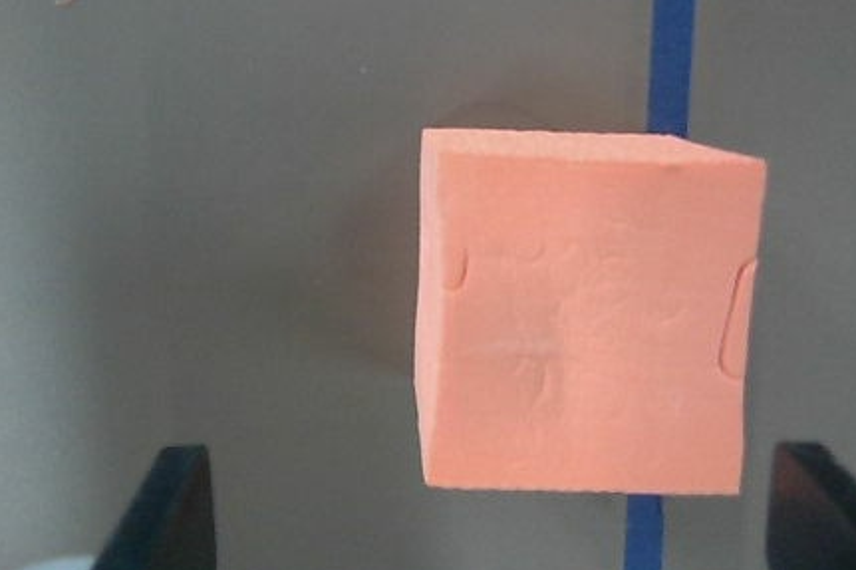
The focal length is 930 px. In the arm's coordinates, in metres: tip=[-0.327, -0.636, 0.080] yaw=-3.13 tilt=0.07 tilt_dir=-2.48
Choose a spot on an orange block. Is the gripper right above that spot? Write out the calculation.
Orange block: at (588, 263)
Spot straight below the gripper: (483, 451)
Gap right in the image ≈ 0.018 m
Gap up in the image ≈ 0.035 m
Image right, in the arm's axes = (cos(yaw), sin(yaw)) = (cos(-3.13), sin(-3.13)) = (-1.000, -0.012)
Image up, in the arm's axes = (-sin(yaw), cos(yaw)) = (0.012, -1.000)
Move = gap right * image right + gap up * image up = 0.018 * (-1.000, -0.012) + 0.035 * (0.012, -1.000) = (-0.018, -0.035) m
New position = tip + move = (-0.327, -0.636) + (-0.018, -0.035) = (-0.345, -0.671) m
Length of the move = sqrt((-0.018)^2 + (-0.035)^2) = 0.039 m
Lined up (within 0.02 m)? 0.039 >= 0.02, so no
